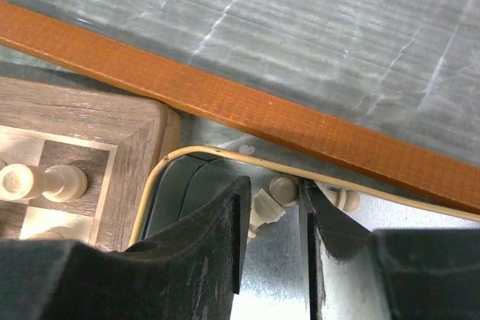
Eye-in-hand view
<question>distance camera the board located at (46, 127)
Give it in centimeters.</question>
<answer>15.4</answer>
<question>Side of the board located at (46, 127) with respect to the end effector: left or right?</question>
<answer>left</answer>
